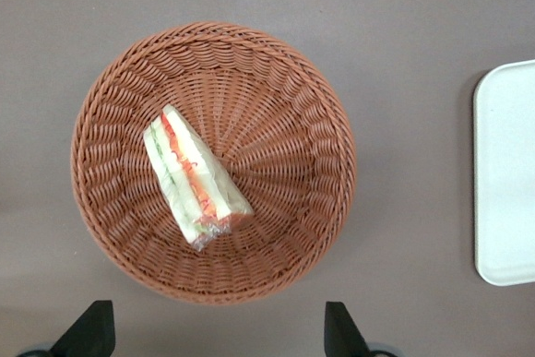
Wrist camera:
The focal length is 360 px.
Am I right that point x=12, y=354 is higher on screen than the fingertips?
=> No.
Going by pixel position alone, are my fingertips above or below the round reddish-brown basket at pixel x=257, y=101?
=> The fingertips appear below the round reddish-brown basket at pixel x=257, y=101 in the shot.
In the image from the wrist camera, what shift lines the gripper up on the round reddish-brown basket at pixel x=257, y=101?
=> Adjust 2.3 cm right and 11.1 cm up.
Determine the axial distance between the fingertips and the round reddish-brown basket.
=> Around 24.6 cm to go.
